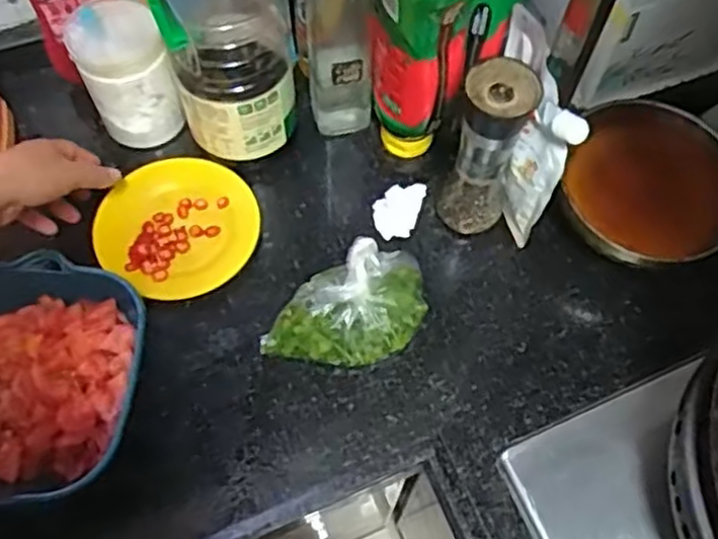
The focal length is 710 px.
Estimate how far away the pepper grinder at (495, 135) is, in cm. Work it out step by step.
Opposite edges: (514, 58), (453, 233)
Physical size ~ 16.4 cm
Size in the image = sqrt((514 - 453)**2 + (233 - 58)**2) = 185 px
Distance = focal length * physical size / size in the image = 710 * 16.4 / 185 = 62.9 cm
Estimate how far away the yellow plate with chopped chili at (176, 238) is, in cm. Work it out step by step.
Opposite edges: (91, 227), (262, 227)
Physical size ~ 16.0 cm
Size in the image = 262 - 91 = 171 px
Distance = focal length * physical size / size in the image = 710 * 16.0 / 171 = 66.4 cm
